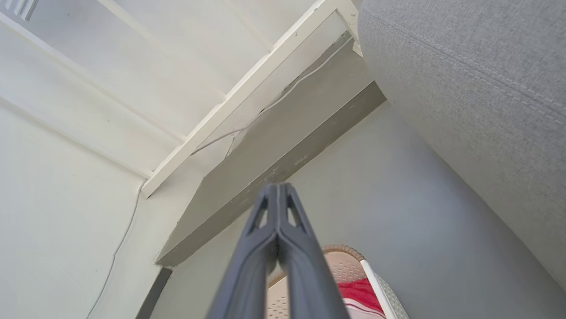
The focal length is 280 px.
Work out how far the spot at (x=269, y=145) is from the camera's viewpoint.
Answer:
88.1 cm
For this image, determine the depth of the spot at (x=74, y=162).
Answer:
81.7 cm
Depth comparison between the spot at (x=190, y=208) and the spot at (x=61, y=202): which is farther?
Answer:
The spot at (x=190, y=208)
Where along the depth axis is the spot at (x=479, y=301), counting from the camera?
Answer:
38.6 cm
Distance of the spot at (x=428, y=41) from the lens?
Answer:
27.7 cm
Give me the depth of the spot at (x=538, y=280).
Answer:
35.4 cm
The spot at (x=428, y=41) from the spot at (x=538, y=280), distance?
Answer:
34.3 cm
